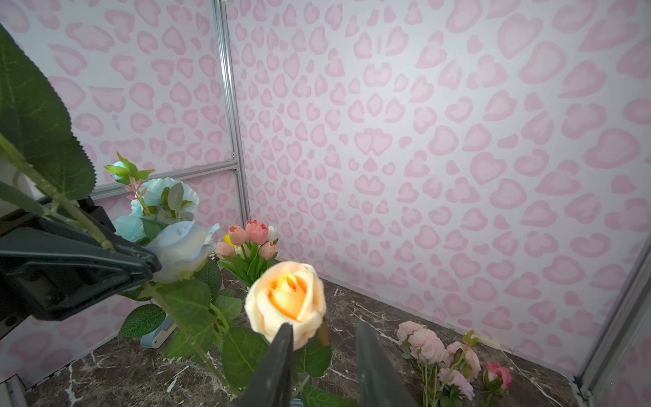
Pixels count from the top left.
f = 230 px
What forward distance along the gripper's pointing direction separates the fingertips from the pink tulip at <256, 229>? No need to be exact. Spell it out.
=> Thirty-five centimetres
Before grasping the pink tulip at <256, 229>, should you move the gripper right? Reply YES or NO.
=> NO
